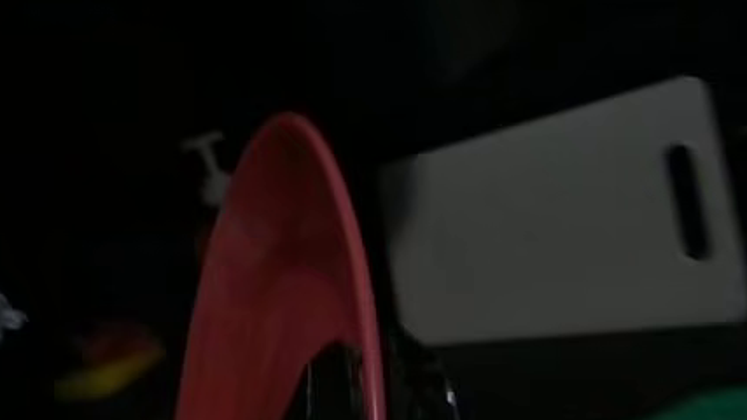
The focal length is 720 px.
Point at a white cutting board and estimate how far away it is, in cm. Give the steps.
Pixel: (534, 230)
Edges: (391, 264), (730, 196)
Size in pixels = sqrt((730 - 391)^2 + (264 - 196)^2) = 346 px
Actual size ≈ 30.7 cm
Distance = focal length * actual size / size in pixels = 720 * 30.7 / 346 = 63.9 cm
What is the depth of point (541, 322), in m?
0.623
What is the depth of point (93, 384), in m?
0.574
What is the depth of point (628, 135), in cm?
57.2
